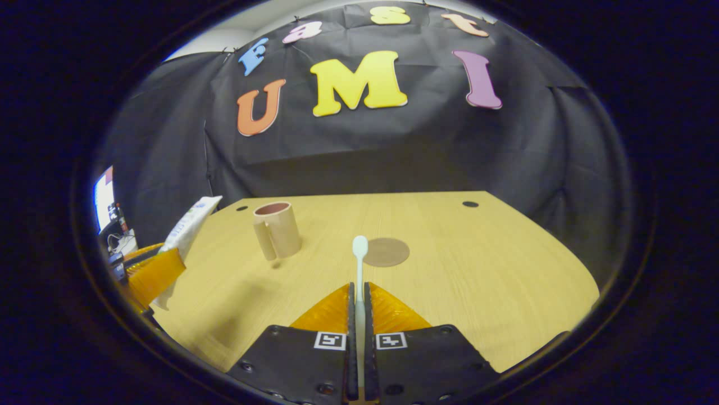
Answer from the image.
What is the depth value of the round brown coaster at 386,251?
305 millimeters
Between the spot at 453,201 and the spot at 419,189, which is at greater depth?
The spot at 419,189
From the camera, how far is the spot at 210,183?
784 millimeters
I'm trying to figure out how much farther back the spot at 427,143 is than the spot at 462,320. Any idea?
409 millimeters
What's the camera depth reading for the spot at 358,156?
630 millimeters
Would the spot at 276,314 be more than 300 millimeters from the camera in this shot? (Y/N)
N
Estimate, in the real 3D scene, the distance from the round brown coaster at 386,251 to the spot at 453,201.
346 millimeters
